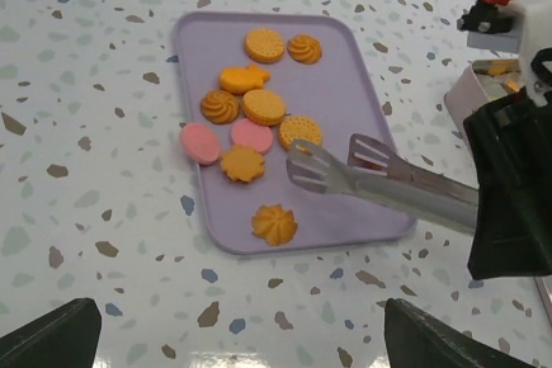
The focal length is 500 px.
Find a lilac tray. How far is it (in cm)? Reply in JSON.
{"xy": [333, 92], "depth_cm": 57.2}
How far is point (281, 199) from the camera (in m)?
0.490
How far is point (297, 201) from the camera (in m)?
0.493
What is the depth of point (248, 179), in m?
0.475
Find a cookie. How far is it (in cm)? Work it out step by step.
Pixel: (263, 41)
Opposite edges: (245, 45), (283, 45)
Size in pixels = 283 - 245 = 38 px
True size ≈ 4.5 cm
Distance from the camera = focal length * true size / size in pixels = 500 * 4.5 / 38 = 59.2 cm
